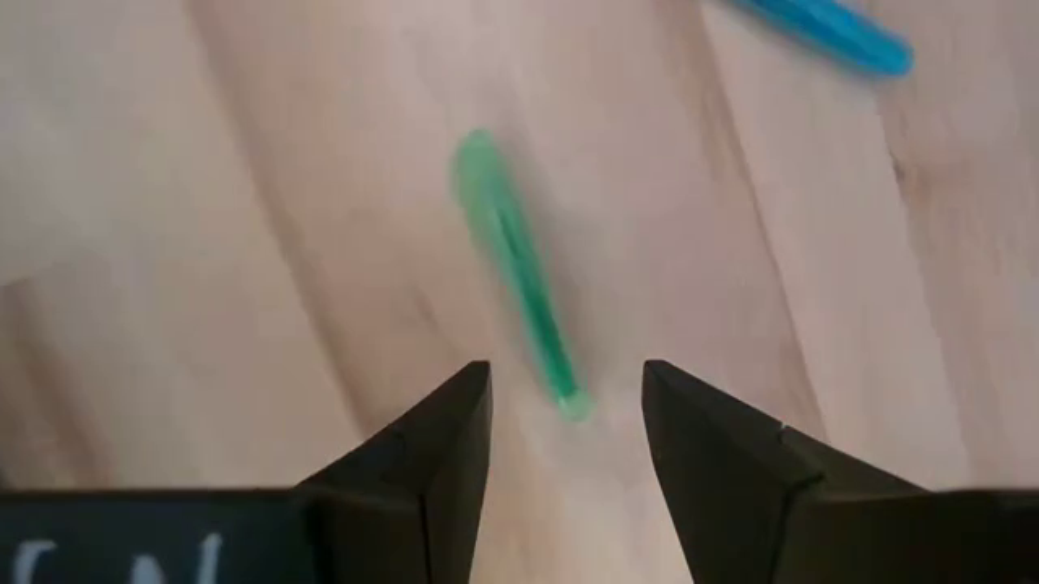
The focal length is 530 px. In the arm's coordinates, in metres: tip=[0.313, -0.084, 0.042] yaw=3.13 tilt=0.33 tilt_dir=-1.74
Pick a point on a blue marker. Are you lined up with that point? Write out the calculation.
Blue marker: at (820, 30)
Where the gripper would land: (548, 356)
Error right in the picture ≈ 0.080 m
Error up in the picture ≈ 0.097 m
Picture right, in the arm's axes = (cos(yaw), sin(yaw)) = (cos(3.13), sin(3.13)) = (-1.000, 0.012)
Picture up, in the arm's axes = (-sin(yaw), cos(yaw)) = (-0.012, -1.000)
Move = error right * picture right + error up * picture up = 0.080 * (-1.000, 0.012) + 0.097 * (-0.012, -1.000) = (-0.081, -0.096) m
Goal = tip + move = (0.313, -0.084) + (-0.081, -0.096) = (0.232, -0.180) m
Distance to move = sqrt((-0.081)^2 + (-0.096)^2) = 0.126 m
Lined up (within 0.02 m)? 0.126 >= 0.02, so no
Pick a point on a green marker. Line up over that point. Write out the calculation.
Green marker: at (518, 266)
Where the gripper would land: (548, 356)
Error right in the picture ≈ -0.009 m
Error up in the picture ≈ 0.027 m
Picture right, in the arm's axes = (cos(yaw), sin(yaw)) = (cos(3.13), sin(3.13)) = (-1.000, 0.012)
Picture up, in the arm's axes = (-sin(yaw), cos(yaw)) = (-0.012, -1.000)
Move = error right * picture right + error up * picture up = -0.009 * (-1.000, 0.012) + 0.027 * (-0.012, -1.000) = (0.009, -0.027) m
Goal = tip + move = (0.313, -0.084) + (0.009, -0.027) = (0.322, -0.111) m
Distance to move = sqrt(0.009^2 + (-0.027)^2) = 0.028 m
Lined up already (within 0.02 m)? 0.028 >= 0.02, so no
